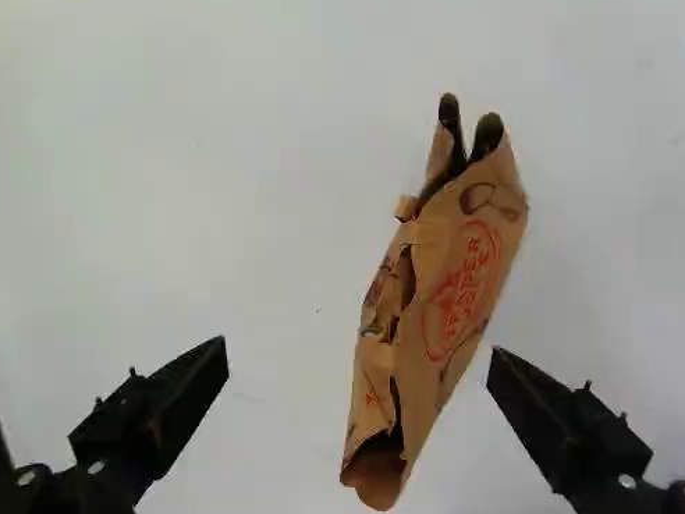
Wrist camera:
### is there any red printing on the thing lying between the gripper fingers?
yes, it has red lettering and a red outline printed on it.

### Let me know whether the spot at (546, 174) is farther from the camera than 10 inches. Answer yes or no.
yes

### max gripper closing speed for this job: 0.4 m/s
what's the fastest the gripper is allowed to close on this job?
it can close at up to 0.4 m/s.

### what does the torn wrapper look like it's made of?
brown paper or thin card

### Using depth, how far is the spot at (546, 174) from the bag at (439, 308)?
About 13.1 inches.

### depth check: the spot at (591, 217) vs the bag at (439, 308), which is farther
Looks like the spot at (591, 217).

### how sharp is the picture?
it's a bit soft and grainy, so the fine details are blurred.

